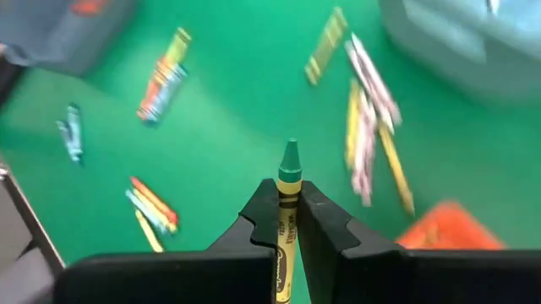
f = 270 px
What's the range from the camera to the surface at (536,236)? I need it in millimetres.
The camera is 212 millimetres from the surface at (536,236).
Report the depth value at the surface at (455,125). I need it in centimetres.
That's 24.3 centimetres.
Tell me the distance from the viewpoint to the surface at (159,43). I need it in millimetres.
The camera is 386 millimetres from the surface at (159,43).
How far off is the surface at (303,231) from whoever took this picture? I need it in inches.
Looks like 3.5 inches.
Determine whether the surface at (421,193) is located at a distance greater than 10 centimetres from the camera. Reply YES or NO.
YES
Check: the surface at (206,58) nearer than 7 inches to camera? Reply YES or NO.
NO
